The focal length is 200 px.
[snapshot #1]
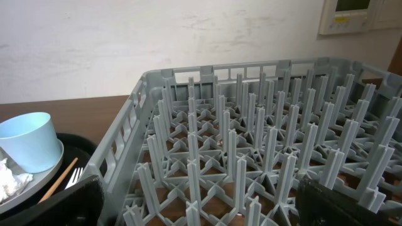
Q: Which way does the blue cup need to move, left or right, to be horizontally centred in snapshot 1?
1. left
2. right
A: 2
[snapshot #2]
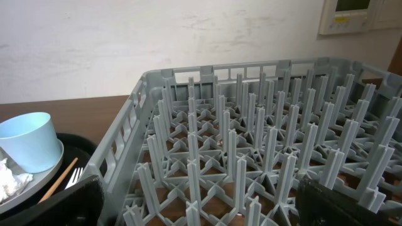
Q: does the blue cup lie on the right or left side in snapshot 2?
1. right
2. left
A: 2
